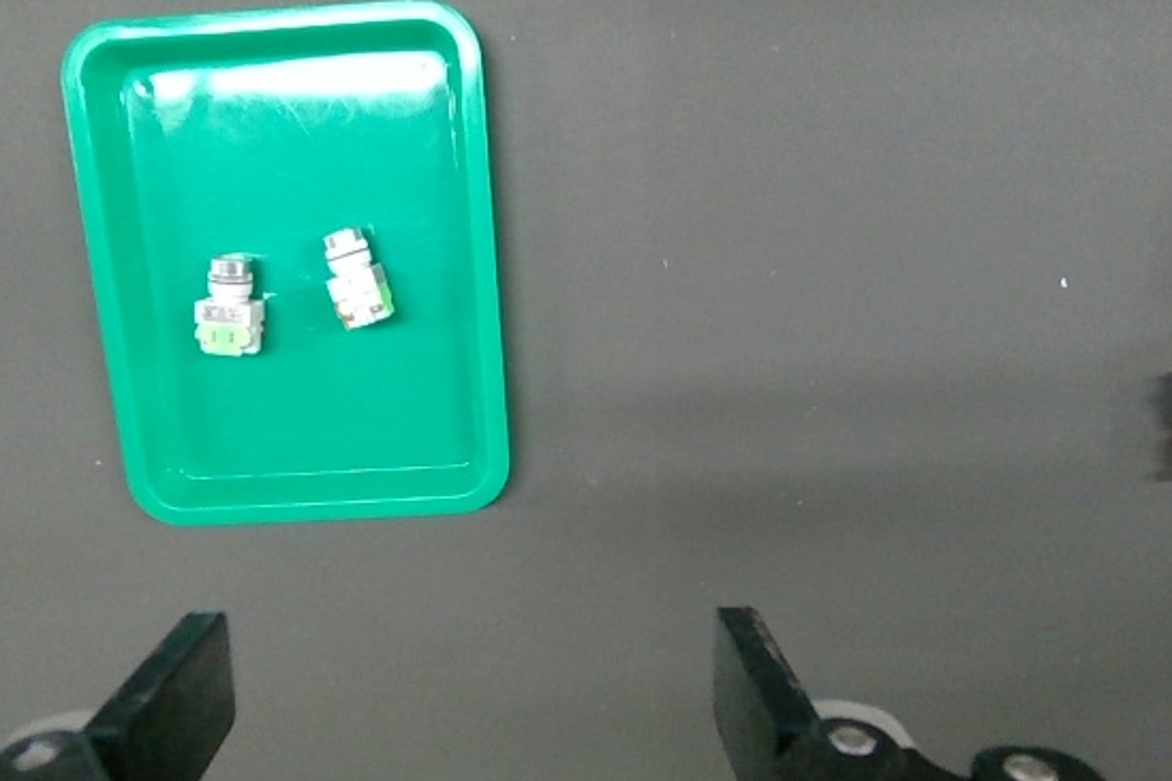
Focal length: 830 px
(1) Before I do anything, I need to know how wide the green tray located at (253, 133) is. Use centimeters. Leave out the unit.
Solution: 26.1
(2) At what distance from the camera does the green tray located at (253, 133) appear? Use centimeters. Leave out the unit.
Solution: 54.6
